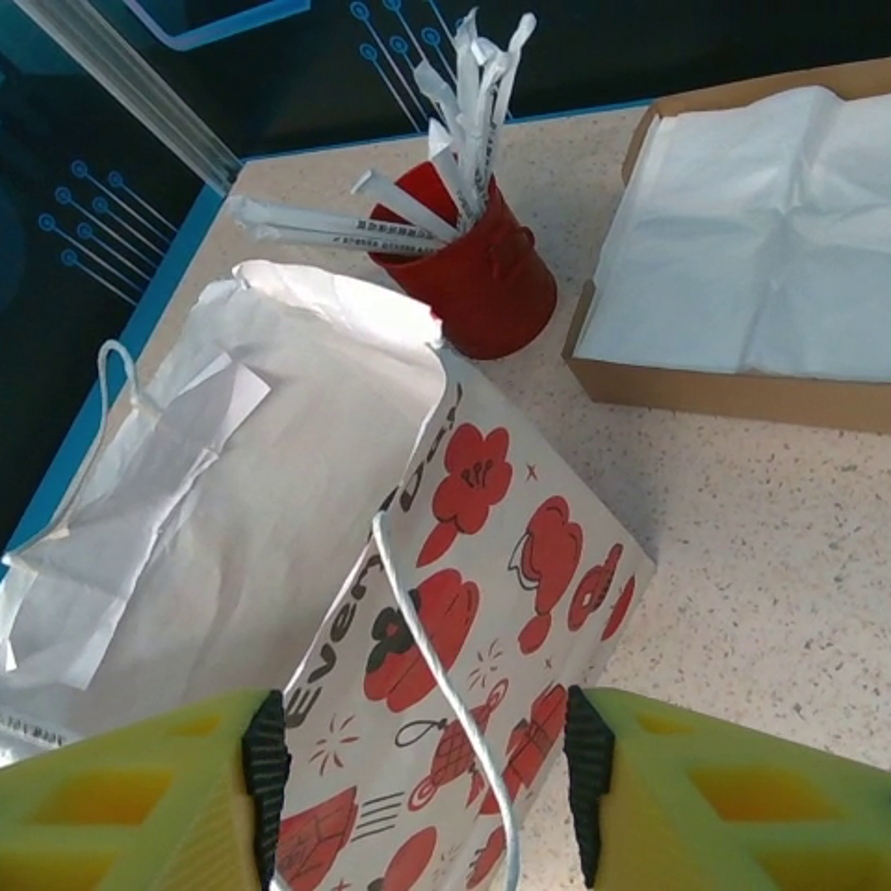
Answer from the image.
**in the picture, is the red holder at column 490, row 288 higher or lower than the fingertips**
higher

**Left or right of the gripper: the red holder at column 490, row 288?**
right

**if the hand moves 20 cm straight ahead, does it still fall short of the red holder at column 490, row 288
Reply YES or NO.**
YES

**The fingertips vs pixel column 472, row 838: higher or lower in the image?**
higher

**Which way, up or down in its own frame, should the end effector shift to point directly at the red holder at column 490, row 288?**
down

